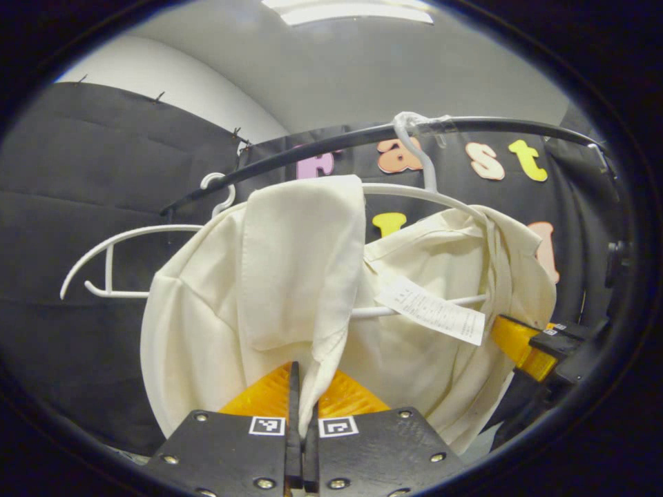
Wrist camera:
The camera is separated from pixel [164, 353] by 8 cm.
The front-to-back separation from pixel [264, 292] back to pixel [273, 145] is 101 cm.
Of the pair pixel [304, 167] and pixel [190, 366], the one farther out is pixel [304, 167].
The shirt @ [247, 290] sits 10 cm from the camera.
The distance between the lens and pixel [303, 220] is 11 cm.
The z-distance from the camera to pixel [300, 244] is 11 cm.
